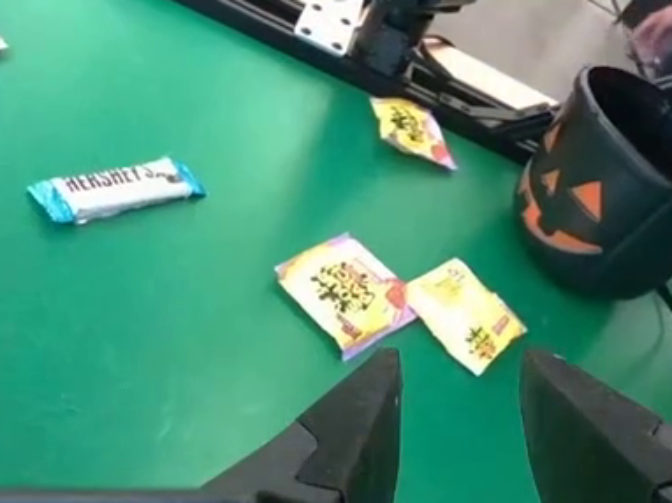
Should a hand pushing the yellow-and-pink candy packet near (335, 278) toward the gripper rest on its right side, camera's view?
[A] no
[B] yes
A
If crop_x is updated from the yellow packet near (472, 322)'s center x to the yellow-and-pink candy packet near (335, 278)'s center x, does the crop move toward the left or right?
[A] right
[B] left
B
